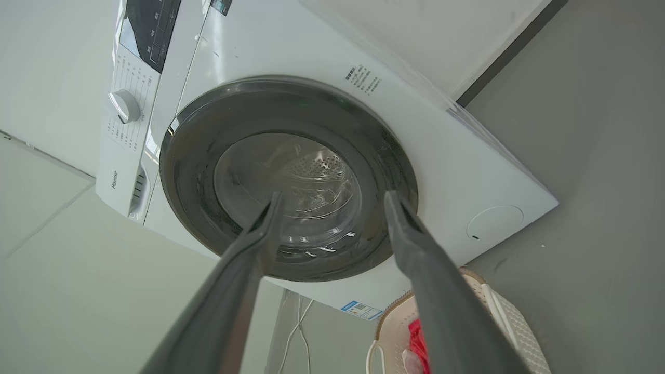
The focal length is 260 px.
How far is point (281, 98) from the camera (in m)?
0.365
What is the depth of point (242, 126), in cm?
41.5
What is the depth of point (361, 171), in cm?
45.6
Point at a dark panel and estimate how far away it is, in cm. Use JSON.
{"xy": [151, 28], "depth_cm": 36.8}
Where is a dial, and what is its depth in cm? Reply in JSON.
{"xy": [125, 106], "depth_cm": 42.7}
